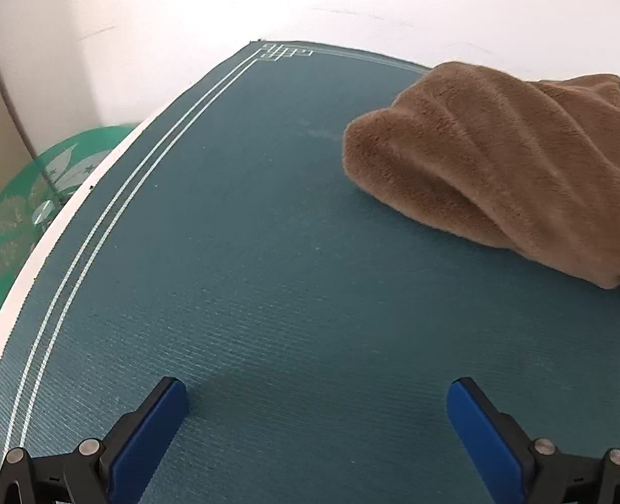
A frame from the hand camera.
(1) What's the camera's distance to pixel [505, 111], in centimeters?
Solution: roughly 12.8 cm
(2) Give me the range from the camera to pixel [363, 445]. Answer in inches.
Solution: roughly 3.9 in
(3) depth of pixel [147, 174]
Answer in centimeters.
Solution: roughly 18.1 cm
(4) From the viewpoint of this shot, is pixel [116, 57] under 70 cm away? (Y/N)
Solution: Y
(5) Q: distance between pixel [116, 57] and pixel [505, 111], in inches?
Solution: roughly 20.9 in
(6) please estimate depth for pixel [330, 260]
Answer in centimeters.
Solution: roughly 14.6 cm
